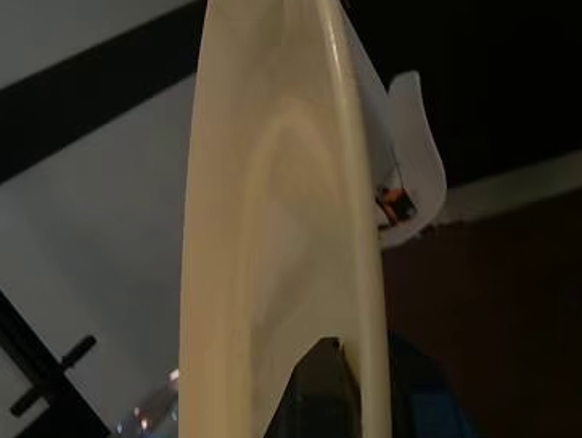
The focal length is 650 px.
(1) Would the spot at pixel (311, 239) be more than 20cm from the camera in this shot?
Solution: No
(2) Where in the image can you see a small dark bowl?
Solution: Small dark bowl not visible
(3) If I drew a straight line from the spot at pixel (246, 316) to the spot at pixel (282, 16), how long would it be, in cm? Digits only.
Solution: 9.1
